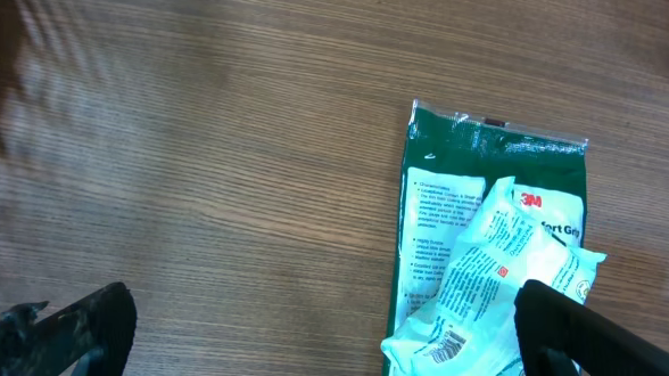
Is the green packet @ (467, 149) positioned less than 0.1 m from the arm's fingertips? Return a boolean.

False

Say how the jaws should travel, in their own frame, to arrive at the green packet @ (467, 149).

Right: 0.093 m / down: 0.023 m / forward: 0.157 m

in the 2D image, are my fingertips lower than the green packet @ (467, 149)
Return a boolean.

True

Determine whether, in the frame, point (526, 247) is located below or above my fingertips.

Above

